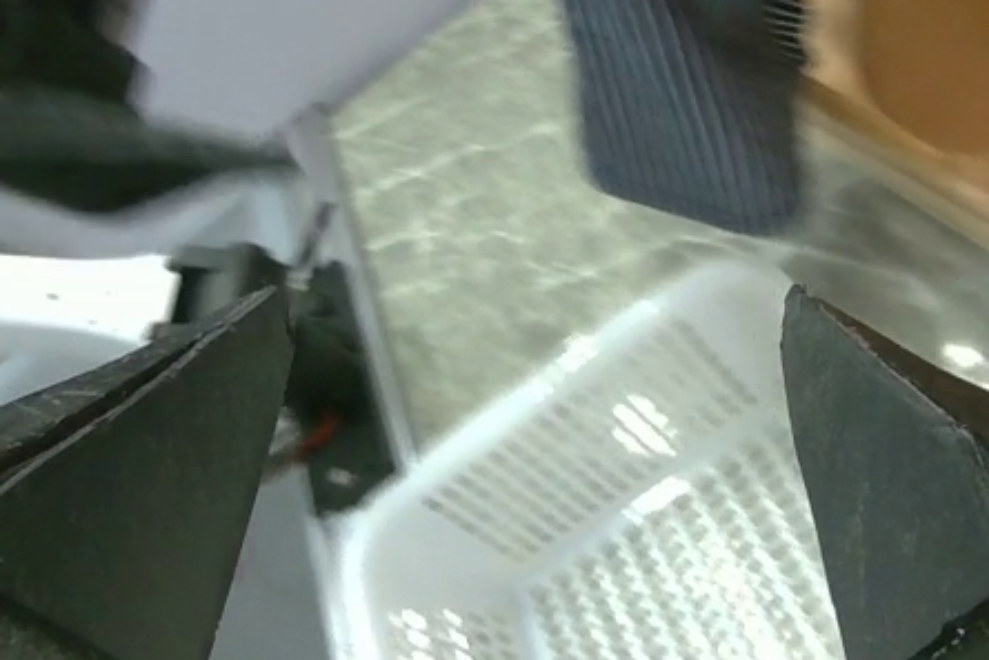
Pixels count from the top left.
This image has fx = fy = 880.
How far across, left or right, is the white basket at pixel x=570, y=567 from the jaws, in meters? right by 0.009
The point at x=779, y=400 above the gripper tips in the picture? no
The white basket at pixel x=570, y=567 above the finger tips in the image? no
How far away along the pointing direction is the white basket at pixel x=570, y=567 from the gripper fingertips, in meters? 0.072
